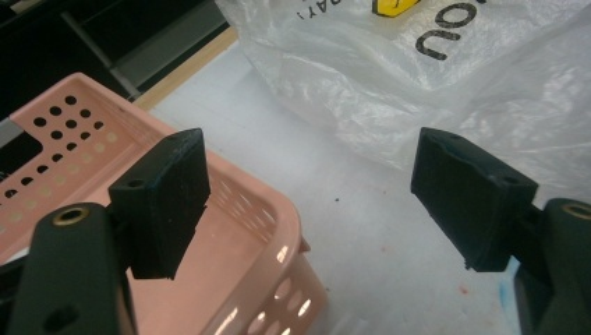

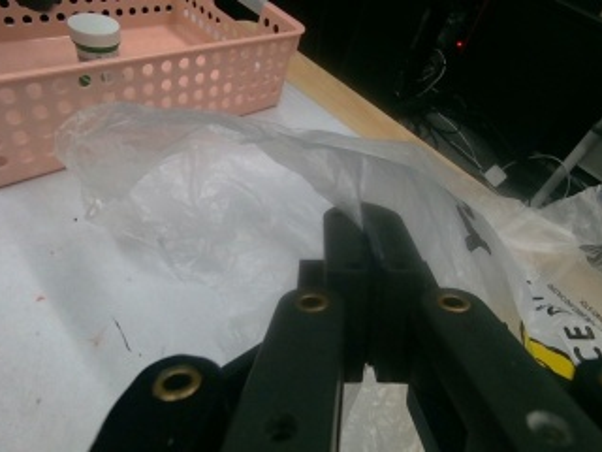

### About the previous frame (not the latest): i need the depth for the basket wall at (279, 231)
9.5 cm

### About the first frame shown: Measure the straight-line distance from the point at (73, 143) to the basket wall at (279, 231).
27.9 cm

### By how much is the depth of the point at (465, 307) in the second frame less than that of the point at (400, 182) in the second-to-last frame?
11.9 cm

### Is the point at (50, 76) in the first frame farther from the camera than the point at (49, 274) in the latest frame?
Yep

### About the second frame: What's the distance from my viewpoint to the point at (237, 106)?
39.5 cm

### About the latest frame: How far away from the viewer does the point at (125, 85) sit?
29.7 cm

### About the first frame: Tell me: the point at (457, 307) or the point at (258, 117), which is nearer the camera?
The point at (457, 307)

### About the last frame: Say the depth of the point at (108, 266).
26.7 cm

